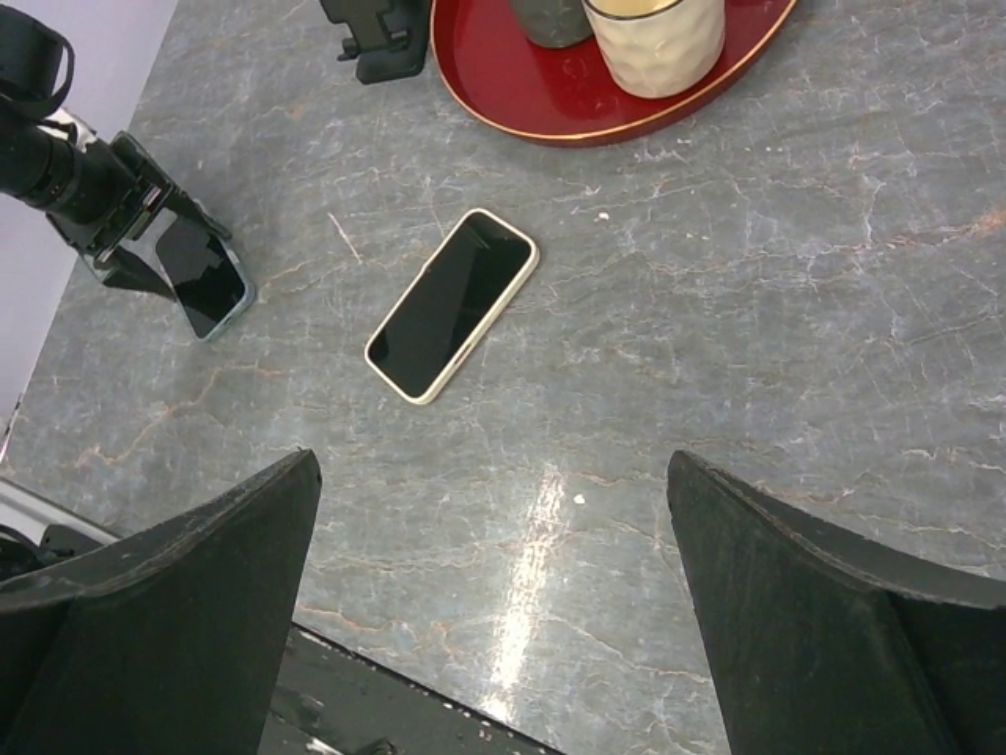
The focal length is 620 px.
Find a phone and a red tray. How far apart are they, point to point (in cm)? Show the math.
Phone: pixel (483, 263), depth ≈ 46.4 cm
Red tray: pixel (557, 98), depth ≈ 48.1 cm
Offset across the image ≈ 14.5 cm
Depth offset = 48.1 − 46.4 = 1.7 cm
Total distance = √(offset across the image² + depth offset²) = √(14.5² + 1.7²) = 14.6 cm
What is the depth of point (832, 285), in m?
0.375
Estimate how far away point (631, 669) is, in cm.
36.7
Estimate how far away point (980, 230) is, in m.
0.351
